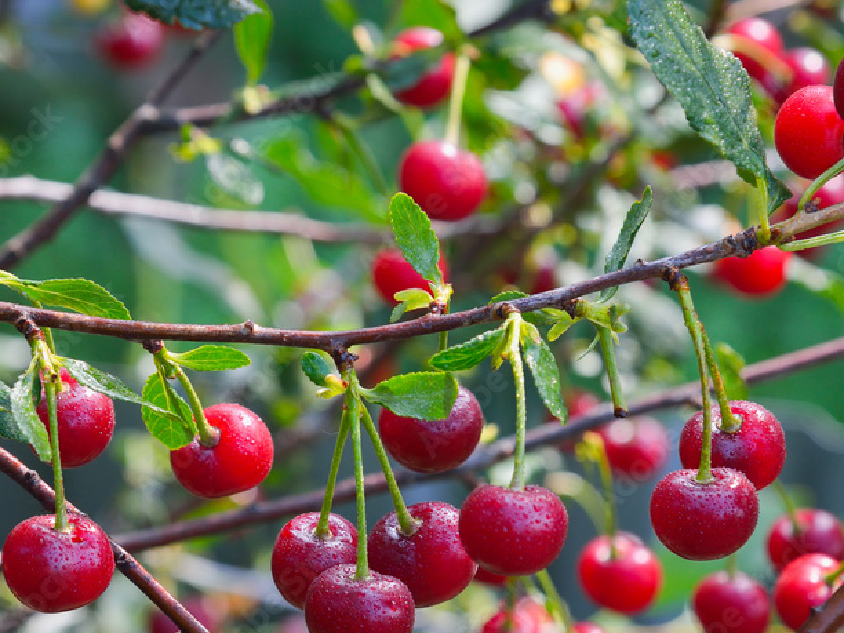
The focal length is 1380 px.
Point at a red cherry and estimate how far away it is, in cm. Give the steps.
Location: (359, 615)
Edge pixels: (306, 600), (411, 632)
Size in the image = √((411 − 306)² + (632 − 600)²) = 110 px
True size ≈ 1.7 cm
Depth = focal length × true size ÷ size in the image = 1380 × 1.7 ÷ 110 = 21.3 cm
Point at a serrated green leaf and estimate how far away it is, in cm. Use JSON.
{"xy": [702, 82], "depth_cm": 21.6}
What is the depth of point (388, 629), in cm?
20.6
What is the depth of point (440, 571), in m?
0.22
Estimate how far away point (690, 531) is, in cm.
20.7
